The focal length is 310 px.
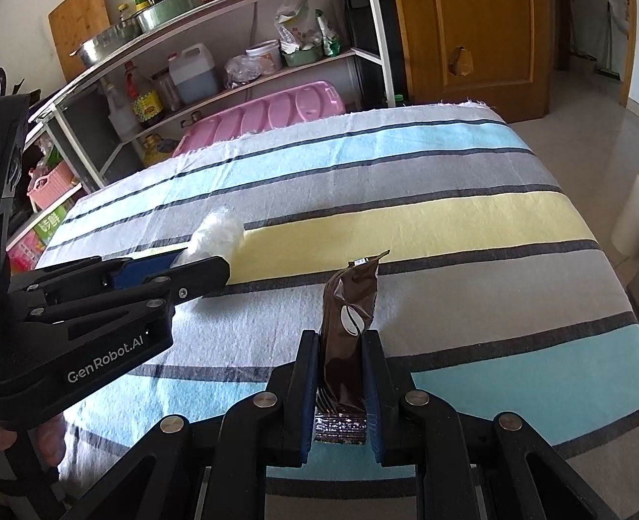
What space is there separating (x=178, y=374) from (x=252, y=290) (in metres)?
0.064

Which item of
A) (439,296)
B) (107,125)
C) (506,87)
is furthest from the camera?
(506,87)

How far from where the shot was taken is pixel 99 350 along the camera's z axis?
7.6cm

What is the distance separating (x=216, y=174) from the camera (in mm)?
272

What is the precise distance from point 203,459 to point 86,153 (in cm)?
107.0

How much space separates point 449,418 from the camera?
2.60 inches

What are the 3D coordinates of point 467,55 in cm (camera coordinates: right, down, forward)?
(54.6, -78.5, 86.9)

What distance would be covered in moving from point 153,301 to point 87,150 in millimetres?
1037

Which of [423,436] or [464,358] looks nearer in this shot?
[423,436]

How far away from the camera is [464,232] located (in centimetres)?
15.6

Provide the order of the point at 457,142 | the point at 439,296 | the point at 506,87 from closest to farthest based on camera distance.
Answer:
the point at 439,296 → the point at 457,142 → the point at 506,87

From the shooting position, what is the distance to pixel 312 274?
6.50 inches

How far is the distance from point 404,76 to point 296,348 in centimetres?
112.3

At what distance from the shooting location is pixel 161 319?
0.100 metres

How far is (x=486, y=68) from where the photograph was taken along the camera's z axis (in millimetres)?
912

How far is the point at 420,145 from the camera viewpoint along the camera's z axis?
0.221 meters

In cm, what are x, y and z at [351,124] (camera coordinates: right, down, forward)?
(2.8, -12.6, 26.5)

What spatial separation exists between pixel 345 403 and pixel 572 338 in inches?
4.22

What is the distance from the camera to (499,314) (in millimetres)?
121

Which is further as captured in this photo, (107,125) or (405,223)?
(107,125)

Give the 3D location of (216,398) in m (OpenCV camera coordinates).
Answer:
(-0.050, 0.066, 0.130)

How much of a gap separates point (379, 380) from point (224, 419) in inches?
1.84

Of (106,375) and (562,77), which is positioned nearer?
(106,375)
